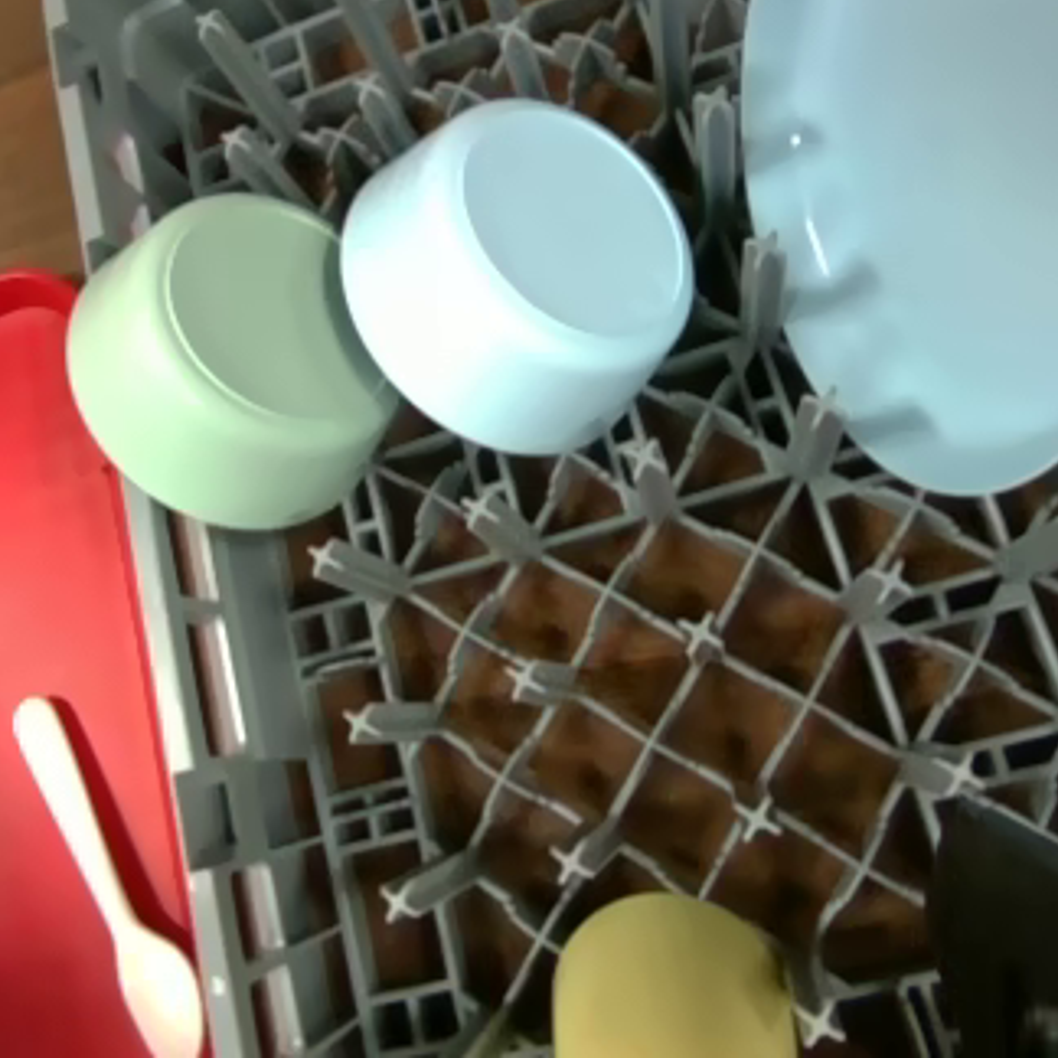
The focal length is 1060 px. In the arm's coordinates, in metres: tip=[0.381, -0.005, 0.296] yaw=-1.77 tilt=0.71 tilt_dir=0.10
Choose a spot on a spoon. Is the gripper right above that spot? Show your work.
Spoon: pixel (158, 977)
Spot straight below the gripper: (636, 764)
Error right in the image: about -0.181 m
Error up in the image: about -0.082 m
Image right, in the arm's axes = (cos(yaw), sin(yaw)) = (cos(-1.77), sin(-1.77)) = (-0.198, -0.980)
Image up, in the arm's axes = (-sin(yaw), cos(yaw)) = (0.980, -0.198)
Move = error right * image right + error up * image up = -0.181 * (-0.198, -0.980) + (-0.082) * (0.980, -0.198) = (-0.045, 0.194) m
Target = tip + move = (0.381, -0.005) + (-0.045, 0.194) = (0.336, 0.189) m
Length of the move = sqrt((-0.045)^2 + 0.194^2) = 0.199 m
Lined up (within 0.02 m)? 0.199 >= 0.02, so no
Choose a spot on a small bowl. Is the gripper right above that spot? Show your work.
Small bowl: pixel (236, 403)
Spot straight below the gripper: (636, 764)
Error right in the image: about -0.110 m
Error up in the image: about 0.107 m
Image right, in the arm's axes = (cos(yaw), sin(yaw)) = (cos(-1.77), sin(-1.77)) = (-0.198, -0.980)
Image up, in the arm's axes = (-sin(yaw), cos(yaw)) = (0.980, -0.198)
Move = error right * image right + error up * image up = -0.110 * (-0.198, -0.980) + 0.107 * (0.980, -0.198) = (0.127, 0.087) m
Target = tip + move = (0.381, -0.005) + (0.127, 0.087) = (0.508, 0.082) m
Length of the move = sqrt(0.127^2 + 0.087^2) = 0.154 m
Lined up (within 0.02 m)? 0.154 >= 0.02, so no
